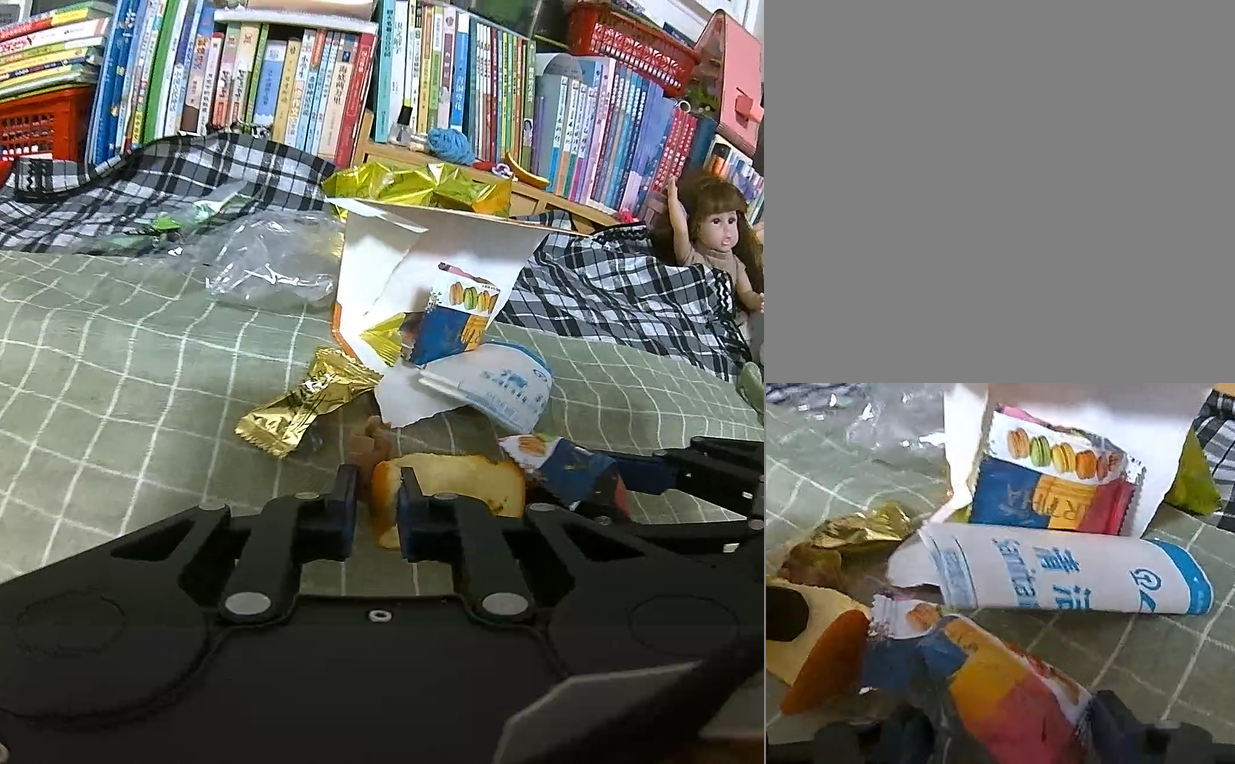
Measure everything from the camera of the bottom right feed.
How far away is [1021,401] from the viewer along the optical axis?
224mm

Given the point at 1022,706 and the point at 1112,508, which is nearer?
the point at 1022,706

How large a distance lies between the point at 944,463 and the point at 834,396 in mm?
237

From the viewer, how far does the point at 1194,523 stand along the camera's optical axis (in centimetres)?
27.1

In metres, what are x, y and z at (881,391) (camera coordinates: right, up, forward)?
(-0.074, 0.113, 0.307)

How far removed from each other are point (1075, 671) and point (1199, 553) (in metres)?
0.100

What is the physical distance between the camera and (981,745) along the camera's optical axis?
4.43 inches

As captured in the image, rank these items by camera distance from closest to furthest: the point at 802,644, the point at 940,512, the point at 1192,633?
1. the point at 802,644
2. the point at 1192,633
3. the point at 940,512

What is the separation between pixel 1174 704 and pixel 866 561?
0.151 m

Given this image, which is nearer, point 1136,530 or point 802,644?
point 802,644

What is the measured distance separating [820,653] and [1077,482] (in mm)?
126

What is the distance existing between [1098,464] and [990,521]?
0.054m

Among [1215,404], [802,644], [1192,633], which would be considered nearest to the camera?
[802,644]

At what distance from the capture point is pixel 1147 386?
204 mm

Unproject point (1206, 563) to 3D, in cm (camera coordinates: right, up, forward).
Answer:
(9.9, 0.5, 24.1)

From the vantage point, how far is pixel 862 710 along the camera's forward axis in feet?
0.591

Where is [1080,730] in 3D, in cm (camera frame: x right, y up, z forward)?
(2.0, -4.0, 12.8)

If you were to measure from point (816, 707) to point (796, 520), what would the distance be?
137 mm

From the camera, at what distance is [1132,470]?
23.2cm

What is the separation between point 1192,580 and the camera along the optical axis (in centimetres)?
20.9

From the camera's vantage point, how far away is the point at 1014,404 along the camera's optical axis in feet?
0.746

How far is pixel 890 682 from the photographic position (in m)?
0.124

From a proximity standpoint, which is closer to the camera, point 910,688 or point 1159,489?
point 910,688
